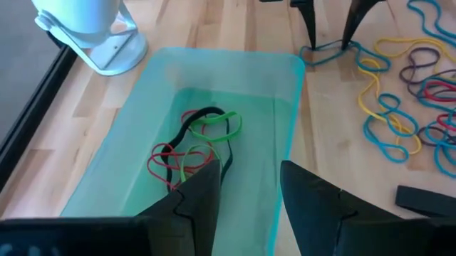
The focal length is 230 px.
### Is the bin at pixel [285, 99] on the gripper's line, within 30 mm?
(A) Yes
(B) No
B

